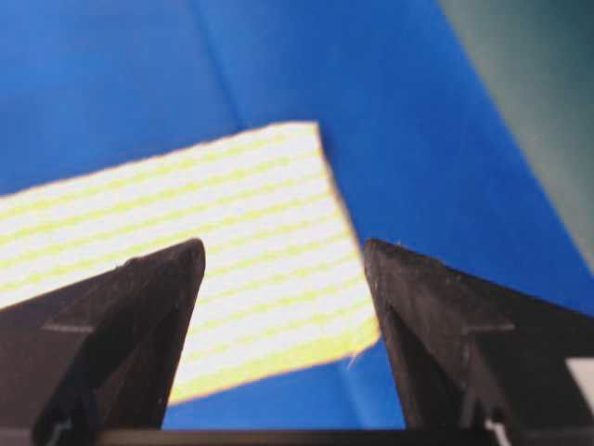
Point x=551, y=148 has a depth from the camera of 0.369 meters.
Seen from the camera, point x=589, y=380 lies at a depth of 0.078 meters.
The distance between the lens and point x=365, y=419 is 0.295 meters.
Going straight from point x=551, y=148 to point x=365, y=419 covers 0.202 meters.
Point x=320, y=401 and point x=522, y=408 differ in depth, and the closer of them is point x=522, y=408.
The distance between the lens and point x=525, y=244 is 0.338 meters.
